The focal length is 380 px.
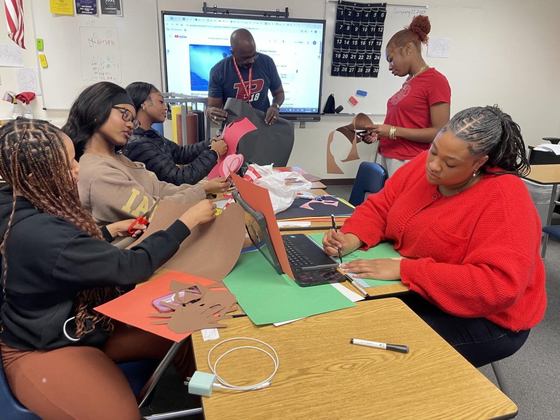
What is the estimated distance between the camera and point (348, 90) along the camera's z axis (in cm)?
476

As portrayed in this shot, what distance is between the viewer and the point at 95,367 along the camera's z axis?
101 cm

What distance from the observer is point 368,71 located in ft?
15.4

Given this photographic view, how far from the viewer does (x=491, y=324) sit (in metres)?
1.26

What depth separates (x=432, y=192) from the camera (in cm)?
138

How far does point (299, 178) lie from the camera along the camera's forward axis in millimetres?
2377

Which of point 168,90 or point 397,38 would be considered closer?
point 397,38

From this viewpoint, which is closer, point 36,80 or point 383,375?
point 383,375

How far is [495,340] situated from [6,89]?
4.94 meters

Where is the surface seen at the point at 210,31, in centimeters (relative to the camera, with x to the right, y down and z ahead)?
(-76, -196, 418)

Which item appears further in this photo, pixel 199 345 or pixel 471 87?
pixel 471 87

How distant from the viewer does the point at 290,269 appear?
1.15 metres

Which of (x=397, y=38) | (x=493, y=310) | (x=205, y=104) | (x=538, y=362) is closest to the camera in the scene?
(x=493, y=310)

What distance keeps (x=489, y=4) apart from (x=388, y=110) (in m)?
3.35

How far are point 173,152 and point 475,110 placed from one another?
1873mm

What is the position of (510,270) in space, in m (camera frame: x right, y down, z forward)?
(0.64, 0.17, 1.05)

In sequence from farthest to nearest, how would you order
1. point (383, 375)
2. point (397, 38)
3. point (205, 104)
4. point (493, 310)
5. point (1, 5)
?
point (1, 5), point (205, 104), point (397, 38), point (493, 310), point (383, 375)

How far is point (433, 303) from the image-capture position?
118 cm

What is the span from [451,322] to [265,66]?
260 centimetres

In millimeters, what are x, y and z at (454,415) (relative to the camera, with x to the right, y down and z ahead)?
(330, 388, 719)

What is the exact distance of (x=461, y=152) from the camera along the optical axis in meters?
1.17

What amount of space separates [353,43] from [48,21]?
10.9 feet

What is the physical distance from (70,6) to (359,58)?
3.19 metres
